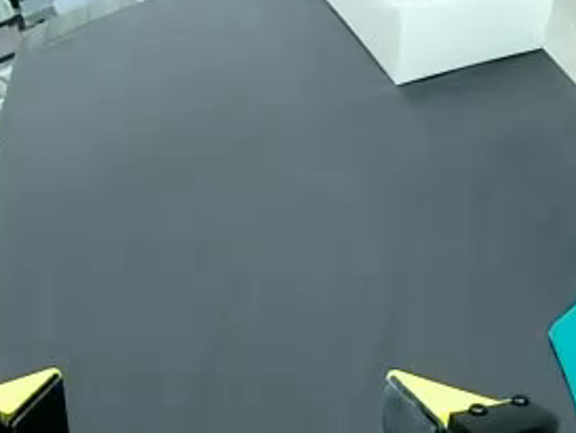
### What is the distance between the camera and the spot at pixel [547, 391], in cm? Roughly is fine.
roughly 38 centimeters

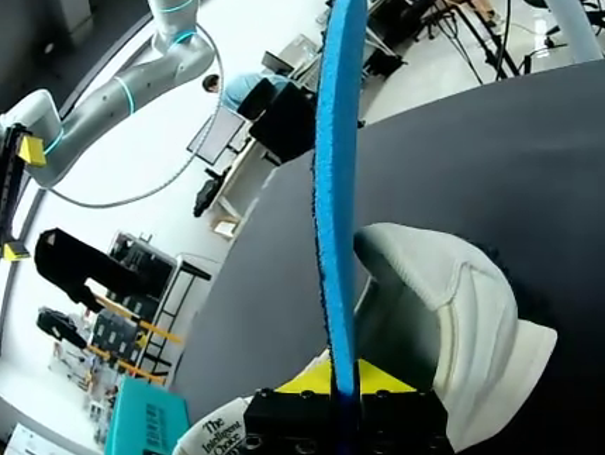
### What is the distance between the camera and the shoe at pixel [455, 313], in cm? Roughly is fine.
roughly 10 centimeters

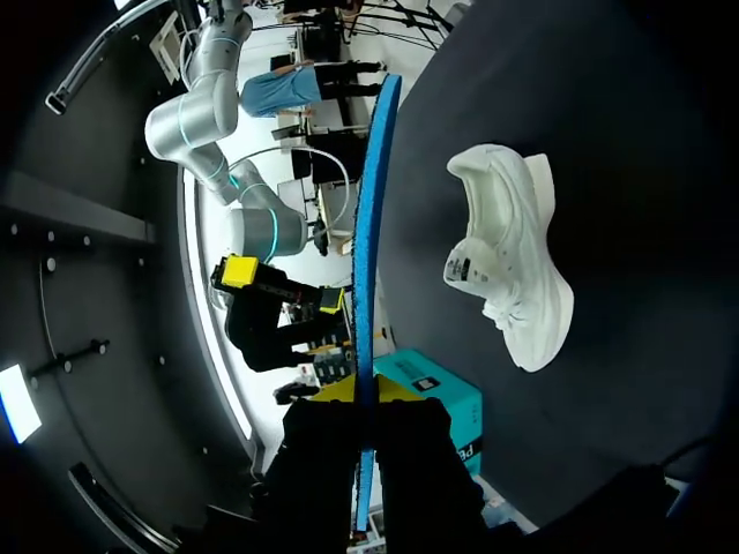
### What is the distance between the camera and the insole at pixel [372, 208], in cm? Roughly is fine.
roughly 8 centimeters

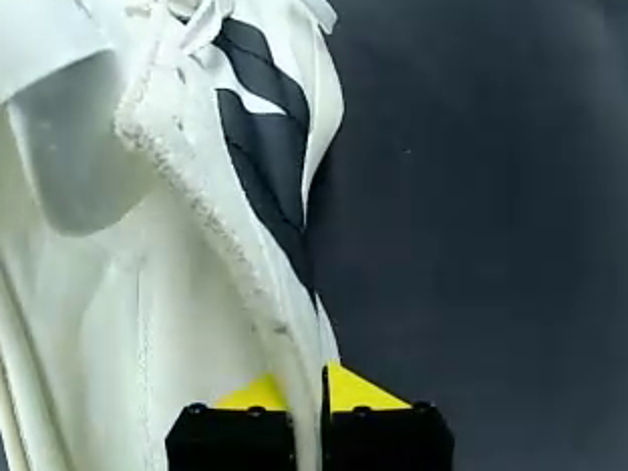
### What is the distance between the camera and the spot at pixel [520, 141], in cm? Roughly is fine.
roughly 22 centimeters

